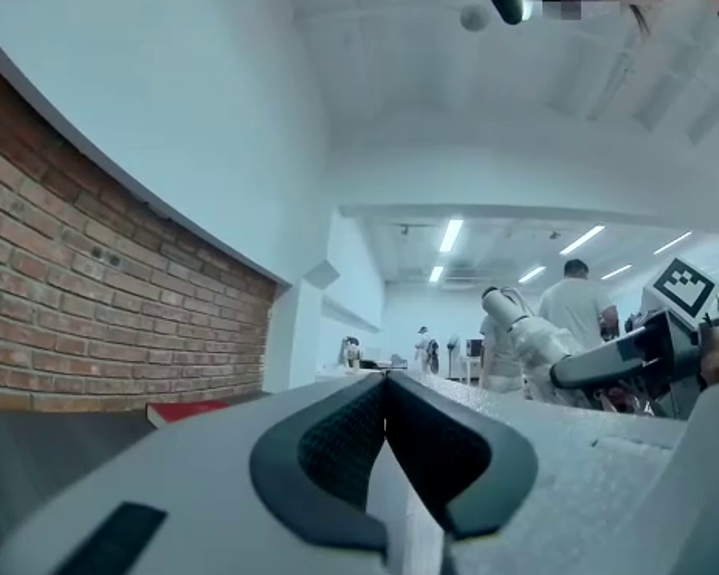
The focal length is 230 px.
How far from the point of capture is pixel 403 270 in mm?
5945

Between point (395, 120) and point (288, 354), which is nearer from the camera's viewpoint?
point (288, 354)

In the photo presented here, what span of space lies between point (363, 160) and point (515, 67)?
1.816 m

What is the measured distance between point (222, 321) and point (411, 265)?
4981mm

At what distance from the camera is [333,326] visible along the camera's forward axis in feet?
10.579

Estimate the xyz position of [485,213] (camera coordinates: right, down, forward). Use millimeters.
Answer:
(1110, -639, 1796)

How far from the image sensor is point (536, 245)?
3.945m

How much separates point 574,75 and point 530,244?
3321 millimetres

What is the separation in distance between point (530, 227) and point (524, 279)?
2.302 meters

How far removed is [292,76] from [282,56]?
0.174 metres

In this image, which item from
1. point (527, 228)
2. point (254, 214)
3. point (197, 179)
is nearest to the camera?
point (197, 179)

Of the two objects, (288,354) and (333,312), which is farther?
(333,312)

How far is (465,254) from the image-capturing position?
15.801 ft

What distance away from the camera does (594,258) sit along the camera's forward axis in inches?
149.59

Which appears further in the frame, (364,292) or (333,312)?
(364,292)

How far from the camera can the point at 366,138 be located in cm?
203.1

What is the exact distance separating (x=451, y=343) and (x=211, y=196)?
20.908ft

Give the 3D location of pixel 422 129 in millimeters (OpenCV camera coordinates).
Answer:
(604, -1574, 1940)

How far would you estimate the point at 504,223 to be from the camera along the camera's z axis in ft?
11.552

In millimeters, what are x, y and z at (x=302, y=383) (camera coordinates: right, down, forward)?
(-419, 710, 1694)

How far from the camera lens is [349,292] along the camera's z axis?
3.221m

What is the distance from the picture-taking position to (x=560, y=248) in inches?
152.41

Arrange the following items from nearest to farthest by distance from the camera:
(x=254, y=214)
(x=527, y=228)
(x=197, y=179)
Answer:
(x=197, y=179), (x=254, y=214), (x=527, y=228)
